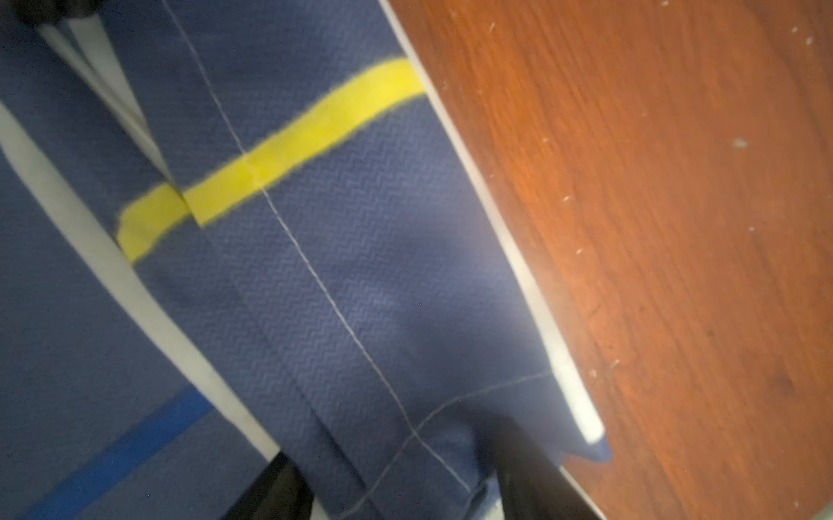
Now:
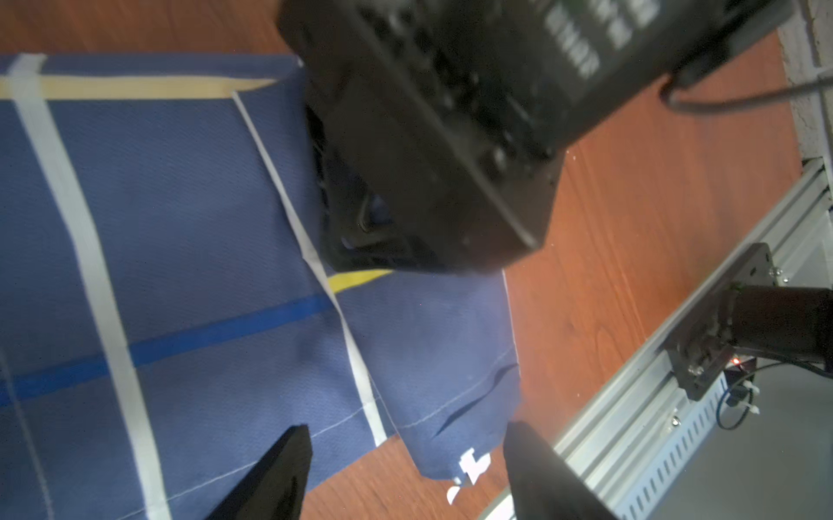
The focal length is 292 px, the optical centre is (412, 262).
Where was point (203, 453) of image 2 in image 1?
out of view
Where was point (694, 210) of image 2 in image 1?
out of view
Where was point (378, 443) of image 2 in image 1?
out of view
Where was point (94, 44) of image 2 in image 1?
out of view
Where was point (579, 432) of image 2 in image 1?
out of view
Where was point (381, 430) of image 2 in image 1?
out of view
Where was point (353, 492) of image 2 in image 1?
out of view
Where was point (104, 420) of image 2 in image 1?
out of view
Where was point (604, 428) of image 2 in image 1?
out of view
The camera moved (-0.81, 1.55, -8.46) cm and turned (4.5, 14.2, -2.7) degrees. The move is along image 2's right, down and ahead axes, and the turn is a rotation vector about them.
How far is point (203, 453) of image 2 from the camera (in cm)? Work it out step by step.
Match in image 1: out of view, so can't triangulate
Depth by eye ~ 14.2 cm
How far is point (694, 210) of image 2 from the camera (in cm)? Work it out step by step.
Match in image 1: out of view, so can't triangulate
Depth by eye ~ 30.0 cm
